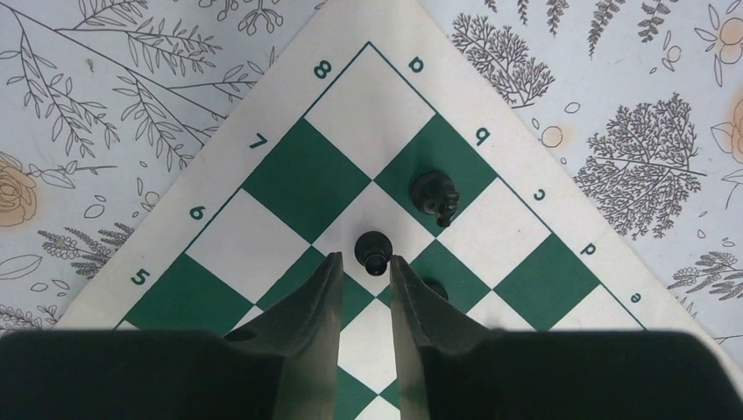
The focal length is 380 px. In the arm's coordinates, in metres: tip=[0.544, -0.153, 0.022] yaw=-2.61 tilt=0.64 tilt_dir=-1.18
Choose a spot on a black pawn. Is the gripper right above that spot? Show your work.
Black pawn: at (372, 249)
Where the gripper would land: (368, 261)
Gap right in the picture ≈ 0.002 m
Gap up in the picture ≈ 0.003 m
Picture right, in the arm's axes = (cos(yaw), sin(yaw)) = (cos(-2.61), sin(-2.61)) = (-0.862, -0.507)
Picture up, in the arm's axes = (-sin(yaw), cos(yaw)) = (0.507, -0.862)
Move = gap right * picture right + gap up * picture up = 0.002 * (-0.862, -0.507) + 0.003 * (0.507, -0.862) = (0.000, -0.004) m
New position = tip + move = (0.544, -0.153) + (0.000, -0.004) = (0.544, -0.157) m
Length of the move = sqrt(0.000^2 + (-0.004)^2) = 0.004 m
Lined up (within 0.02 m)? 0.004 < 0.02, so yes
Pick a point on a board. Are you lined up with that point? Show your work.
Board: at (359, 117)
Where the gripper would land: (368, 261)
Gap right in the picture ≈ -0.003 m
Gap up in the picture ≈ 0.055 m
Picture right, in the arm's axes = (cos(yaw), sin(yaw)) = (cos(-2.61), sin(-2.61)) = (-0.862, -0.507)
Picture up, in the arm's axes = (-sin(yaw), cos(yaw)) = (0.507, -0.862)
Move = gap right * picture right + gap up * picture up = -0.003 * (-0.862, -0.507) + 0.055 * (0.507, -0.862) = (0.030, -0.046) m
New position = tip + move = (0.544, -0.153) + (0.030, -0.046) = (0.574, -0.199) m
Length of the move = sqrt(0.030^2 + (-0.046)^2) = 0.055 m
Lined up (within 0.02 m)? 0.055 >= 0.02, so no
